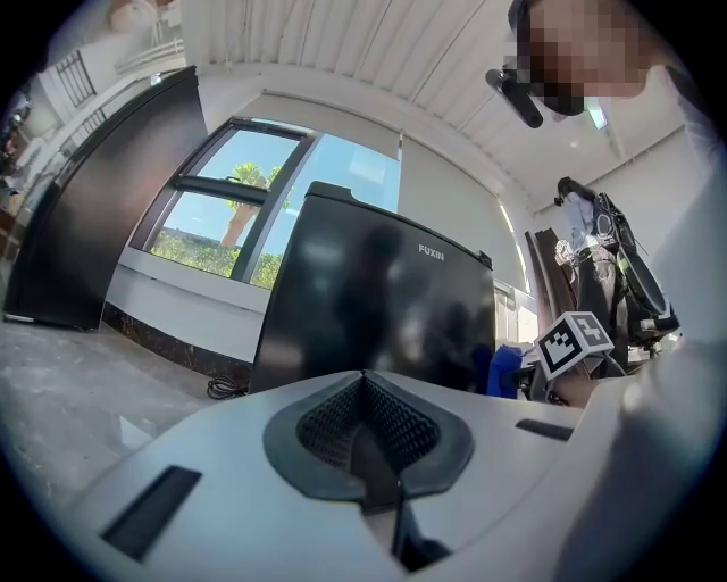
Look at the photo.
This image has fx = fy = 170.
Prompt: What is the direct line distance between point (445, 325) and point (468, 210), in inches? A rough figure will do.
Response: Around 79 in.

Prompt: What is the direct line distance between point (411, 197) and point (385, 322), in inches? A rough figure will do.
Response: Around 59 in.

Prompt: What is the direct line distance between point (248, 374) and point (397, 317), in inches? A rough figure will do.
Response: Around 26 in.

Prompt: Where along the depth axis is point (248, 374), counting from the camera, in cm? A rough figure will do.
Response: Depth: 55 cm.

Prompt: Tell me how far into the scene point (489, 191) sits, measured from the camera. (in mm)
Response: Looks like 2031 mm.

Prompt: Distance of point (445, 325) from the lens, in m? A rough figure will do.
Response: It's 0.25 m away.

